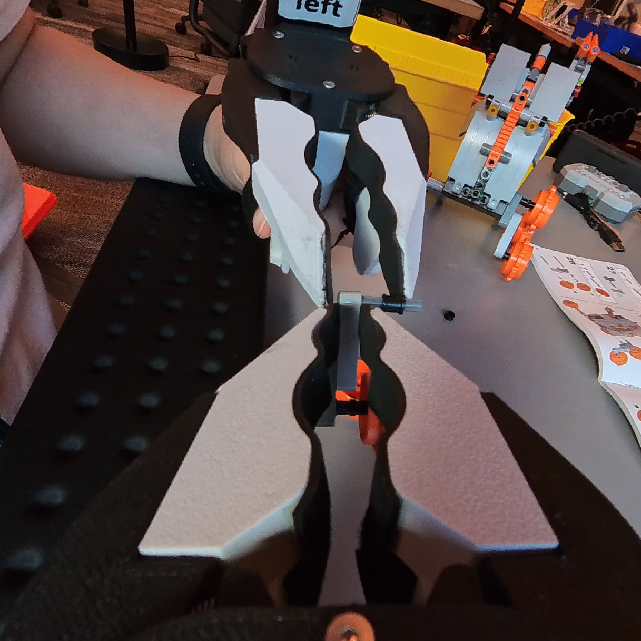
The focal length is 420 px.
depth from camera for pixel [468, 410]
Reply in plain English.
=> 86 mm.
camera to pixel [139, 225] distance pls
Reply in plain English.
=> It's 290 mm away.
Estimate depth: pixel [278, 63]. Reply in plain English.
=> Somewhere near 205 mm.
